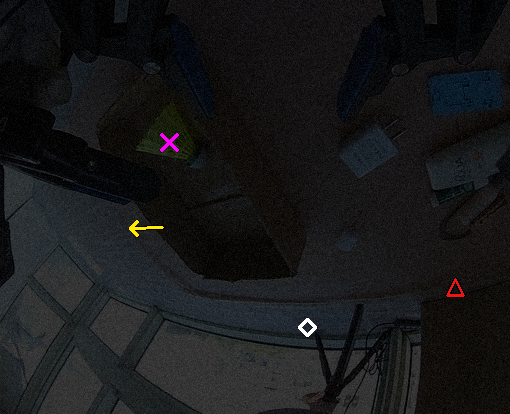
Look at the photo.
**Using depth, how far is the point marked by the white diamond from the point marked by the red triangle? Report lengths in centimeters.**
33.9 cm

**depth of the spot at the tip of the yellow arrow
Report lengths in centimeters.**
Close to 49.6 cm.

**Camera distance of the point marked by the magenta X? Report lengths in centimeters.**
Close to 23.0 cm.

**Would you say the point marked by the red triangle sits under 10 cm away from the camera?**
no

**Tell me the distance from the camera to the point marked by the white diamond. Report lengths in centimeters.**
About 51.0 cm from the camera.

